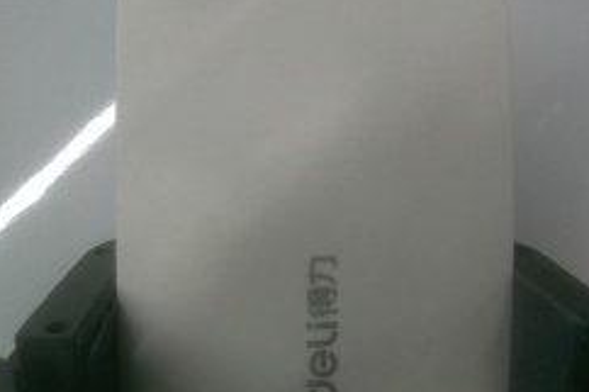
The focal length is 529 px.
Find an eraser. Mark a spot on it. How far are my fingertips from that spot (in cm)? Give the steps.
Where the fingertips would meet: at (303, 269), depth ≈ 11.2 cm
Eraser: at (312, 227), depth ≈ 7.9 cm
Ahead = object depth - fingertip depth = 7.9 - 11.2 = -3.3 cm
Right of the fingertips ≈ -0.2 cm
Down from the fingertips ≈ -0.8 cm
Straight-line distance = √(ahead² + right² + down²) = √((-3.3)² + (-0.2)² + (-0.8)²) = 3.4 cm
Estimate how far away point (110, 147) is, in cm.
10.1
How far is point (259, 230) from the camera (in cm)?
7.9
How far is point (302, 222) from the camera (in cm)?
7.9
